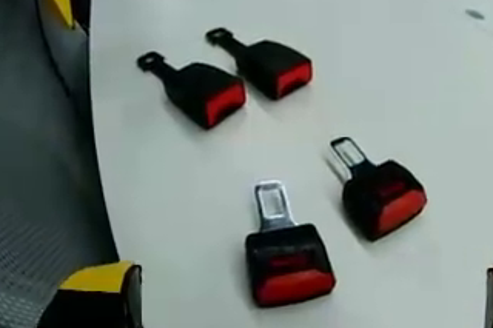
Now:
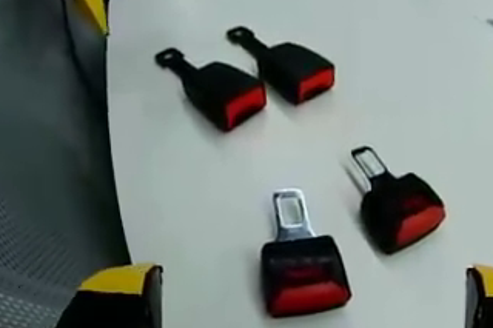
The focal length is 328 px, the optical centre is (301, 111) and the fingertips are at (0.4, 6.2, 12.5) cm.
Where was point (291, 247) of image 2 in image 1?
[274, 237]
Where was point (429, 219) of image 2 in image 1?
[410, 204]
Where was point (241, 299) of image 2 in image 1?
[228, 290]
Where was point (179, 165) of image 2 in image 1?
[163, 164]
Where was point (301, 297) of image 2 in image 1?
[286, 286]
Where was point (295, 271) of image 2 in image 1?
[279, 261]
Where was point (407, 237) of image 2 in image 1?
[389, 223]
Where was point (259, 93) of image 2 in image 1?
[238, 90]
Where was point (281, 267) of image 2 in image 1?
[265, 257]
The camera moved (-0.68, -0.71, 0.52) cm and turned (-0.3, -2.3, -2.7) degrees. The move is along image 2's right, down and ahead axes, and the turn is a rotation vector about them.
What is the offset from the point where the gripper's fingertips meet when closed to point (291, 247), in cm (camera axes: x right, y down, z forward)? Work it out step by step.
Same point in image 1: (274, 237)
Lens distortion: too large to triangulate
Depth ~ 19.1 cm
Right of the camera ~ -0.6 cm
Down from the camera ~ 8.5 cm
Offset = (right, down, depth) - fingertips = (-0.6, 8.5, 19.1) - (0.4, 6.2, 12.5) = (-1.0, 2.3, 6.6) cm
Is that point where the fingertips would close? no
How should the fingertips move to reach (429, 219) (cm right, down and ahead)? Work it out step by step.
Same point in image 1: (410, 204)
Lens distortion: too large to triangulate
Depth ~ 20.7 cm
Right of the camera ~ 8.9 cm
Down from the camera ~ 7.5 cm
Offset = (right, down, depth) - fingertips = (8.9, 7.5, 20.7) - (0.4, 6.2, 12.5) = (8.5, 1.3, 8.2) cm
Is that point where the fingertips would close? no
